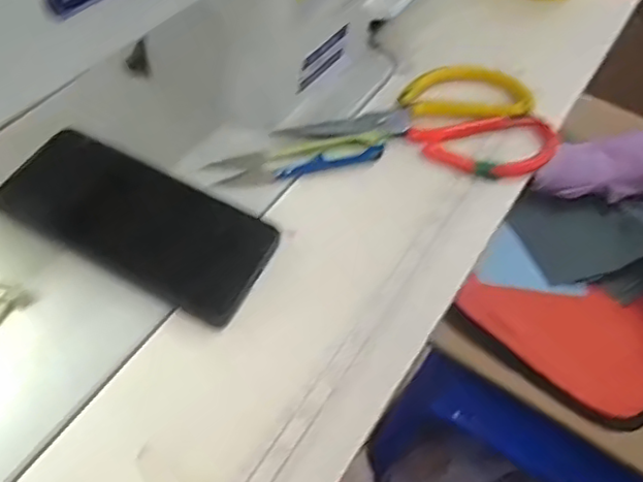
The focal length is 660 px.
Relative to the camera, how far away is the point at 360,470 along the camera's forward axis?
55.0cm

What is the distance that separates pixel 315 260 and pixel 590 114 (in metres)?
0.58

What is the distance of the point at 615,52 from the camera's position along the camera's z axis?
1485 millimetres

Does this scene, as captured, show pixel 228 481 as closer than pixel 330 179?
Yes

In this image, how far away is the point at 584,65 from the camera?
0.60 m

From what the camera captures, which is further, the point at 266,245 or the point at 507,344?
the point at 507,344

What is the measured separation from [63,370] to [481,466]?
564mm

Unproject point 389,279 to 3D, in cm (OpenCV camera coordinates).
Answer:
(3.9, 2.2, 40.4)

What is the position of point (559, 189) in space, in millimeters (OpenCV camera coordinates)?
(253, -57, 740)

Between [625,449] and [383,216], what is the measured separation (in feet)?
1.13

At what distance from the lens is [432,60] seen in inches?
25.28

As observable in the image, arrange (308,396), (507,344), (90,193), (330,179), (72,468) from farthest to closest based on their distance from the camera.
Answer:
1. (507,344)
2. (330,179)
3. (90,193)
4. (308,396)
5. (72,468)

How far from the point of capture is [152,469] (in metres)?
0.31

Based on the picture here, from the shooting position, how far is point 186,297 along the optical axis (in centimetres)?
36.8

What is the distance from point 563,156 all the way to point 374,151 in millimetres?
370

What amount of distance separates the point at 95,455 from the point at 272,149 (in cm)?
22.1

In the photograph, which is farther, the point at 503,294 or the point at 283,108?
the point at 503,294

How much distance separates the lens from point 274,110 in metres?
0.44

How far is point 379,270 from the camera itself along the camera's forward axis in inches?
15.92

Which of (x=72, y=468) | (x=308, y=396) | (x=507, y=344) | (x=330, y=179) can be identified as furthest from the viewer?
(x=507, y=344)

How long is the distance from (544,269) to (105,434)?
51.3cm

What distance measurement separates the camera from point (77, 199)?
38.6 centimetres

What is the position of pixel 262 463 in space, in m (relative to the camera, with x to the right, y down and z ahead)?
(-0.030, 0.107, 0.324)
